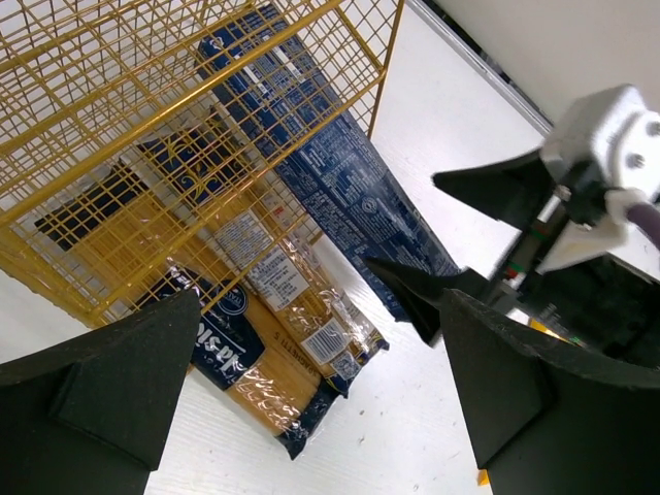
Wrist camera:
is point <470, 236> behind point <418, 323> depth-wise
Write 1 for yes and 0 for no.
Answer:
1
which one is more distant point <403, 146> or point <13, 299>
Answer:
Point <403, 146> is deeper.
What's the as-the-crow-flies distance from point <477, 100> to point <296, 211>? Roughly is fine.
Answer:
About 358 mm.
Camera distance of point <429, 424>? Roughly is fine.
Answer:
It's about 454 mm away.
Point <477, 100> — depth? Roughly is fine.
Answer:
Maybe 574 mm.
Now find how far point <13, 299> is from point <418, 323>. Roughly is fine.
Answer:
It comes to 298 mm.
